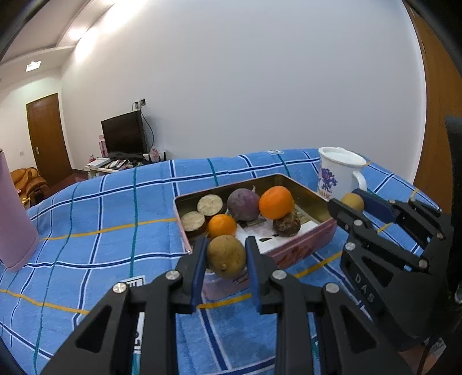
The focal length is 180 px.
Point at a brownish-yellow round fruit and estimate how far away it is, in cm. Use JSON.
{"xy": [226, 255], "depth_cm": 10.3}
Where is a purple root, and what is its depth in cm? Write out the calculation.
Location: (243, 204)
Edge pixels: (243, 188), (243, 221)
Apparent span = 221 − 188 = 33 px
Physical span ≈ 4.8 cm
Depth = focal length × physical span / apparent span = 180 × 4.8 / 33 = 26.2 cm
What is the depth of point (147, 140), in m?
1.619
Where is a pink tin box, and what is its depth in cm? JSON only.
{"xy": [303, 245], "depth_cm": 18.1}
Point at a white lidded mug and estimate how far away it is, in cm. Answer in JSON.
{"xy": [341, 173], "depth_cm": 25.1}
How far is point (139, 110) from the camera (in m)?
1.382
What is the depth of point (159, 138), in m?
1.562
